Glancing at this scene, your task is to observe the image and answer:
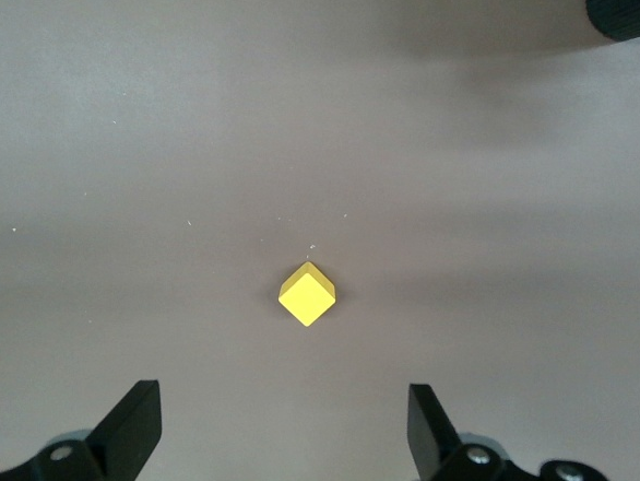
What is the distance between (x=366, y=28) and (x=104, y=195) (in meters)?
0.368

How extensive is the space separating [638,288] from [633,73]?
10.44 inches

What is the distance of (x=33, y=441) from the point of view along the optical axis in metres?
0.606

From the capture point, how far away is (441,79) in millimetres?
482

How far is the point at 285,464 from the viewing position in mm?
615

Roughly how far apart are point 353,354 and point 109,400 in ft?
1.146

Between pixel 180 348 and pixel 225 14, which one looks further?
pixel 180 348

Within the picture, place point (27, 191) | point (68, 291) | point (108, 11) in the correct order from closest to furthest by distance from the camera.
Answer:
1. point (108, 11)
2. point (27, 191)
3. point (68, 291)

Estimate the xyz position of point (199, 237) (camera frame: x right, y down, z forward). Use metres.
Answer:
(-0.151, -0.004, 0.529)

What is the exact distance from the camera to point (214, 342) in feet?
1.854

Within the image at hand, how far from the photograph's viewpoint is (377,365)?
57.4cm

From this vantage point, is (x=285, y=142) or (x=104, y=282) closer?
(x=285, y=142)

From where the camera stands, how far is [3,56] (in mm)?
475

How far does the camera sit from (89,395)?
587 mm

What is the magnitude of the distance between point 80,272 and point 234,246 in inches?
8.08

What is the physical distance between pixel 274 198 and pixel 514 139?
294 mm

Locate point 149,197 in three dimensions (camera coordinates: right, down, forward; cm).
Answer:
(-21.0, -5.3, 51.6)

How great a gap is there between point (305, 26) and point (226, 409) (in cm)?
50.5

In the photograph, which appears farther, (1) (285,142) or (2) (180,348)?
(2) (180,348)

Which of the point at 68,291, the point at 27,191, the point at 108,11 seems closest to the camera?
the point at 108,11

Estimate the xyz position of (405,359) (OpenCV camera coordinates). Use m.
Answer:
(0.116, 0.160, 0.571)

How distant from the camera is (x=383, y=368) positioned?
0.575 m

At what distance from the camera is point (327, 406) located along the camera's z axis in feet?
1.935
